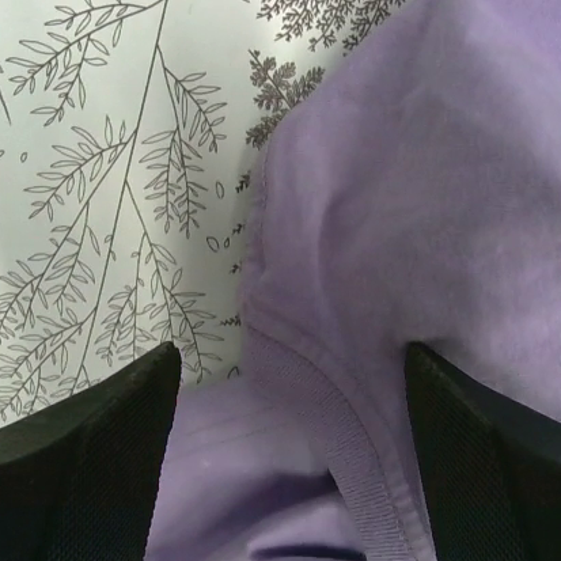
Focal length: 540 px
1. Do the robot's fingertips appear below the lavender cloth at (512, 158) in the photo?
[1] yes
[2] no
[1]
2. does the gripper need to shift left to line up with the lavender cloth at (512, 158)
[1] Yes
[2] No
[2]
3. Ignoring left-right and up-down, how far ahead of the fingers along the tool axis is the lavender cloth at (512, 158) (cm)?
1.6 centimetres
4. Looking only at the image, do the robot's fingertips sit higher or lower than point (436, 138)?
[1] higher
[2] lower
[2]
